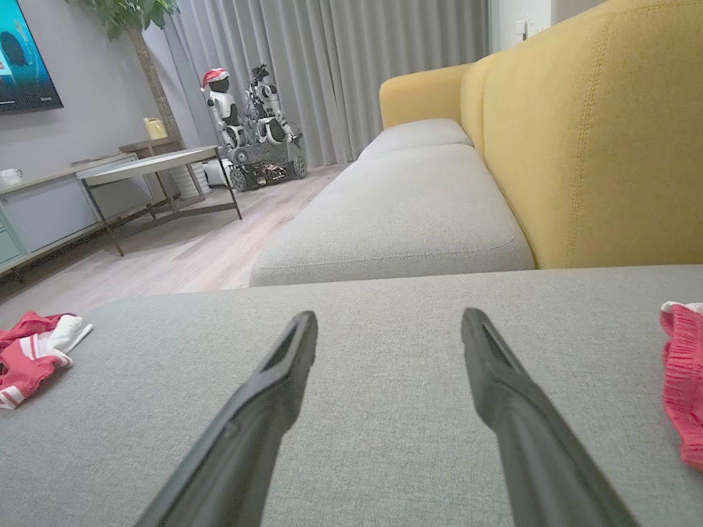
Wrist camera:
Q1. depth of the spot at column 560, row 307
Report lengths in metres.
A1. 0.34

Q2. Check: the low table located at column 150, row 164 nearer than 4.1 metres to camera? Return a boolean.
A2. true

Q3. distance from camera to the spot at column 116, row 234, in metres?
A3. 2.78

Q4. Looking at this photo, what's the depth of the spot at column 42, row 445, in metres?
A4. 0.33

